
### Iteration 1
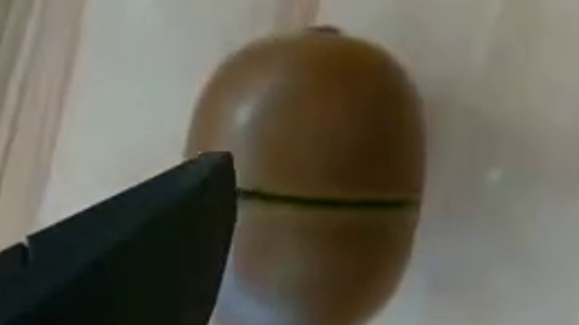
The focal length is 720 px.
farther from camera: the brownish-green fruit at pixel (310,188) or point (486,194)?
point (486,194)

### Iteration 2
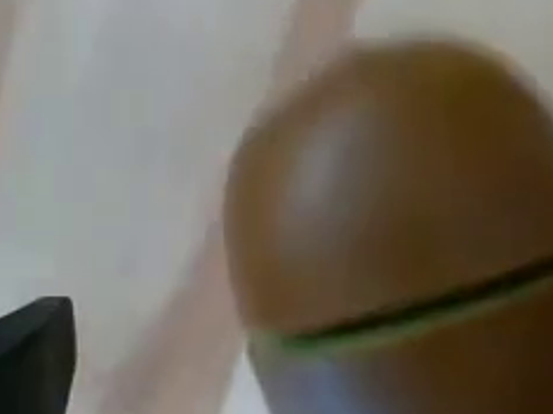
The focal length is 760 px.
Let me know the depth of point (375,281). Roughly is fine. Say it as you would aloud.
ninety-four millimetres

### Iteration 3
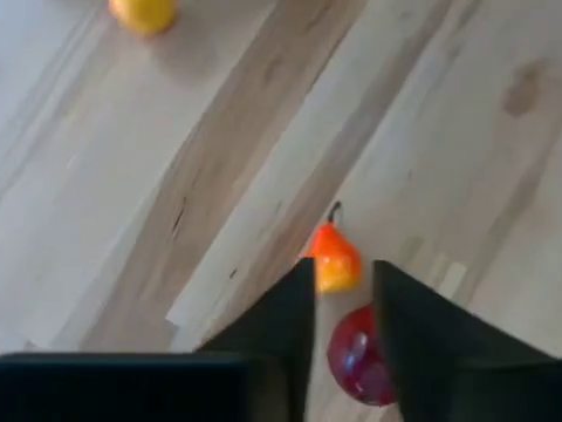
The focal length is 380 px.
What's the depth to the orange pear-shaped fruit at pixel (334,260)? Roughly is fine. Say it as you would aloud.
one hundred eighty-six millimetres
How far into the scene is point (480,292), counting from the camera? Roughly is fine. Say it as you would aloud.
two hundred twelve millimetres
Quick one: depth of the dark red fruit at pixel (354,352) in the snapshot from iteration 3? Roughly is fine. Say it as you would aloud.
one hundred seventy-one millimetres
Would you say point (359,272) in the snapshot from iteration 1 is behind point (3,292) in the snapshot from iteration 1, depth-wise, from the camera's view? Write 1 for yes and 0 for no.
1
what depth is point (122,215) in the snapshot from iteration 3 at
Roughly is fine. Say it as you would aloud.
two hundred fourteen millimetres
